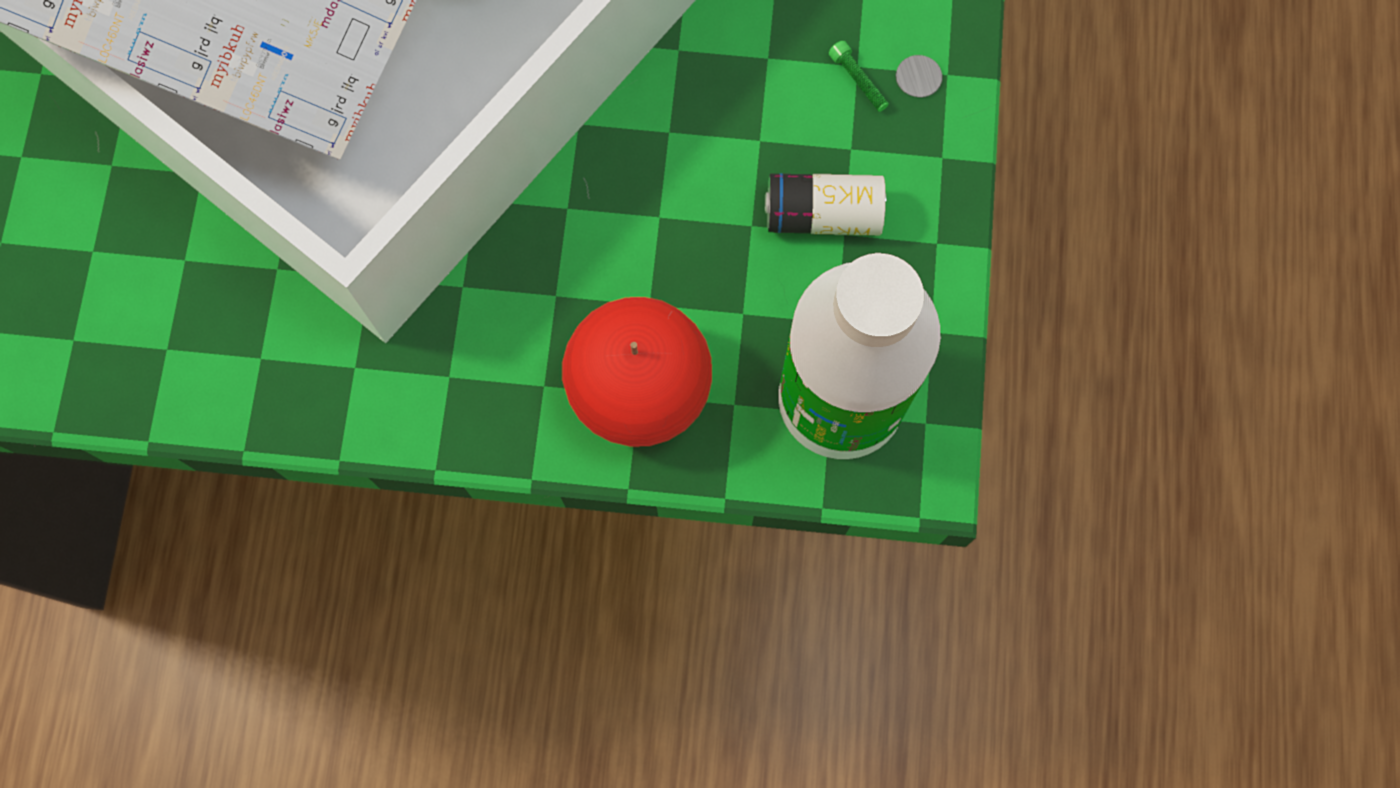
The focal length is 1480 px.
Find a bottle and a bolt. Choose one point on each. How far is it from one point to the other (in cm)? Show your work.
Bottle: pixel (857, 356), depth ≈ 52.5 cm
Bolt: pixel (857, 74), depth ≈ 67.4 cm
Gap across the image ≈ 13.3 cm
Depth gap = 67.4 − 52.5 = 14.9 cm
Distance = √(gap across the image² + depth gap²) = √(13.3² + 14.9²) = 20.0 cm
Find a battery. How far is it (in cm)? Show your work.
Position in the image: (825, 204)
Edges: (765, 202), (884, 205)
Span in pixels = √((884 − 765)² + (205 − 202)²) = 119 px
Physical span ≈ 5.1 cm
Distance = focal length × physical span / span in pixels = 1480 × 5.1 / 119 = 63.4 cm
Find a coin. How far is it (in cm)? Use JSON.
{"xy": [918, 76], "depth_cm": 67.9}
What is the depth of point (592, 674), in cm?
137.7
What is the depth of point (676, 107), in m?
0.677
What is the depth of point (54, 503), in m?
1.268
